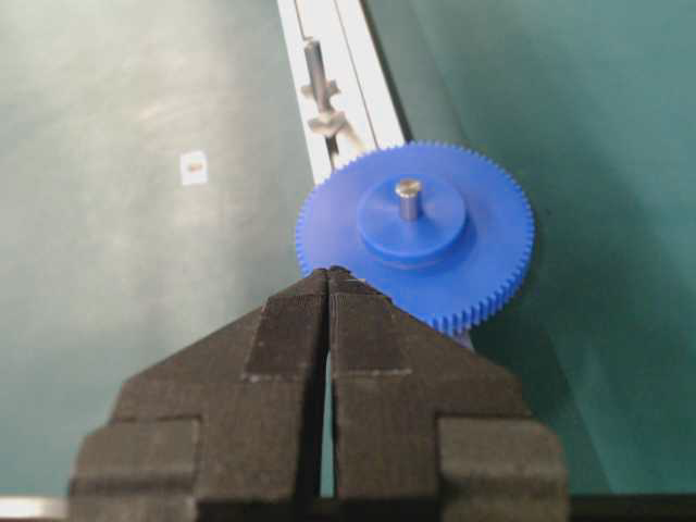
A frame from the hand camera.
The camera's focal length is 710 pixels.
the surface at (667, 408) camera depth - 33.1 cm
depth reading for the surface at (674, 371) - 34.1 cm
the surface at (102, 92) distance from lens - 53.2 cm
the surface at (303, 78) camera distance - 46.6 cm
camera-to-surface at (17, 82) distance - 55.7 cm
